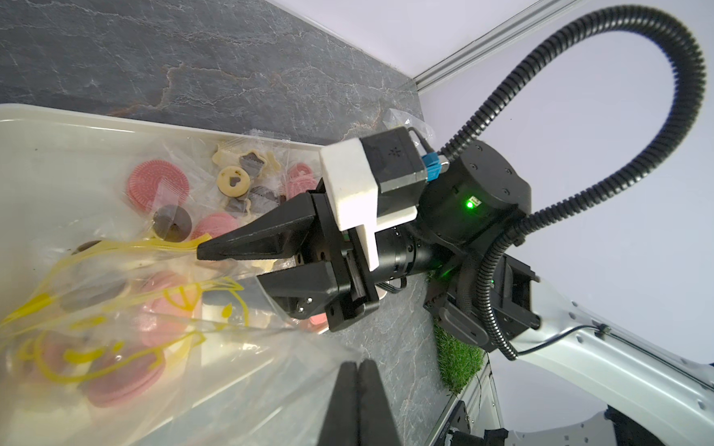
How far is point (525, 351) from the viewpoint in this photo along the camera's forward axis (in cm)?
21.1

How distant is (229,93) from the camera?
31.6cm

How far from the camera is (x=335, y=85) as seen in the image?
1.547 ft

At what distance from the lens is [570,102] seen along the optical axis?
611 mm

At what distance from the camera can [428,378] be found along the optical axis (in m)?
0.53

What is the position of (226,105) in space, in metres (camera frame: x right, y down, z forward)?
(-0.149, -0.126, 0.310)

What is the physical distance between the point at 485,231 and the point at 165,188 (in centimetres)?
26.0

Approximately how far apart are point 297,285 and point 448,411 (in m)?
0.55

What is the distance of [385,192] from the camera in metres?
0.13

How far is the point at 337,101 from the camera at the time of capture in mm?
466

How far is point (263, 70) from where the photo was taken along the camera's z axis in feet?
1.18

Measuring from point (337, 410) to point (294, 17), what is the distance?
1.640ft

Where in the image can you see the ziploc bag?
(127,362)

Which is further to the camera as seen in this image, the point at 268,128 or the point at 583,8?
the point at 583,8

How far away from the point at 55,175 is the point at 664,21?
0.35 meters

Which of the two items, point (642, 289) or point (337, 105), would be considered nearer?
point (337, 105)

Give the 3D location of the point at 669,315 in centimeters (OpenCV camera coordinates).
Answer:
(63.5, 17.8, 56.6)

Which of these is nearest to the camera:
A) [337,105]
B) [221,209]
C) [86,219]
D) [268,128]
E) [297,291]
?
[297,291]
